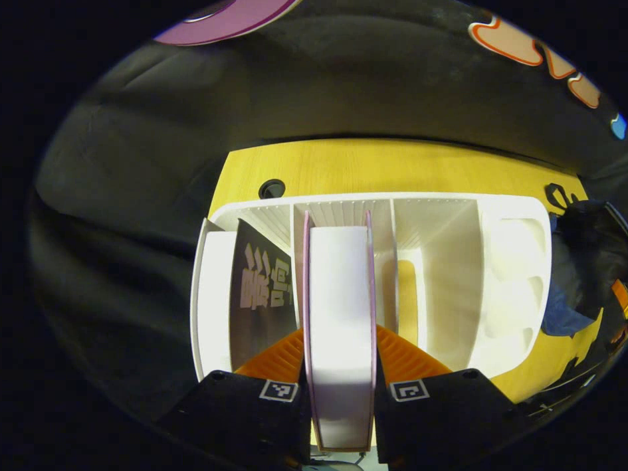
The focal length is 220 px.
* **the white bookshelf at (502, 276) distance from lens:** 13.7 cm.
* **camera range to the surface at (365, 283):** 10.3 cm.
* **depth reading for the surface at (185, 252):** 55.9 cm.
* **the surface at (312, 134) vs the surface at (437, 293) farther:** The surface at (312, 134).
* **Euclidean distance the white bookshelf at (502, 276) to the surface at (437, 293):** 12.2 cm.
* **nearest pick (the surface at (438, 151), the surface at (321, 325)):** The surface at (321, 325).
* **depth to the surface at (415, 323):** 27.4 cm.
